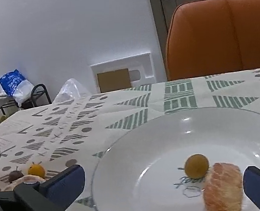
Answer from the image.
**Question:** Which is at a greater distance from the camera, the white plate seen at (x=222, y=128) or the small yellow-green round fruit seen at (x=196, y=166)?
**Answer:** I think the white plate.

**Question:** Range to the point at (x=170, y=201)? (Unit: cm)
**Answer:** 24 cm from the camera.

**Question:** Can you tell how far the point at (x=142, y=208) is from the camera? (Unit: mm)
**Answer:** 235 mm, roughly.

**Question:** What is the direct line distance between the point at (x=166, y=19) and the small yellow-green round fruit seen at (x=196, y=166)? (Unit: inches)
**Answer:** That's roughly 61 in.

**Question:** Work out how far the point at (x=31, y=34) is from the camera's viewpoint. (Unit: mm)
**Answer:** Close to 1905 mm.

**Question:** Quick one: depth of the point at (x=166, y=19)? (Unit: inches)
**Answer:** The camera is 65 in from the point at (x=166, y=19).

